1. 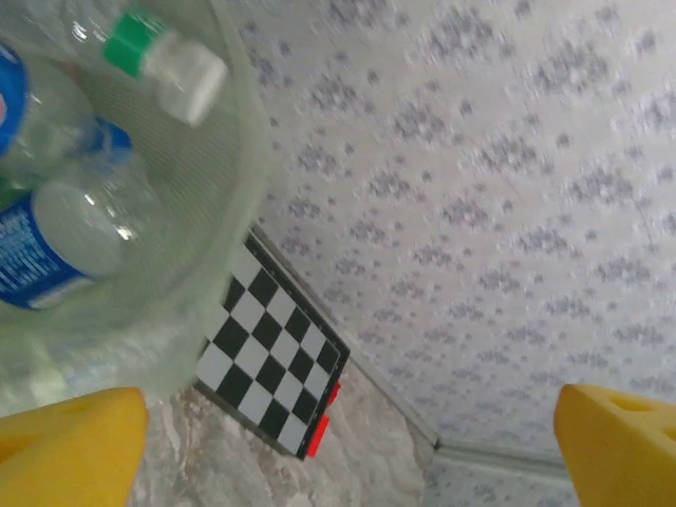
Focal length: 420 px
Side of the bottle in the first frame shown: left.
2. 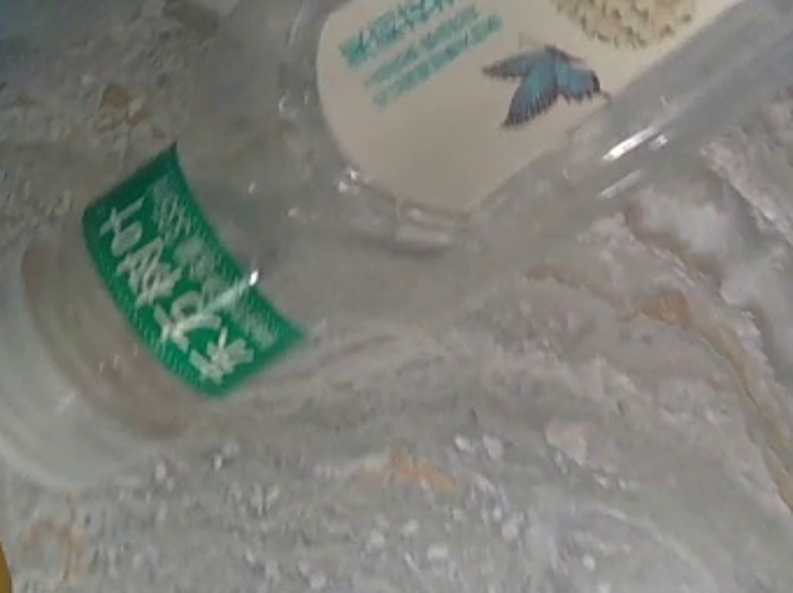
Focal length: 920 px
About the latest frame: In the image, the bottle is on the right.
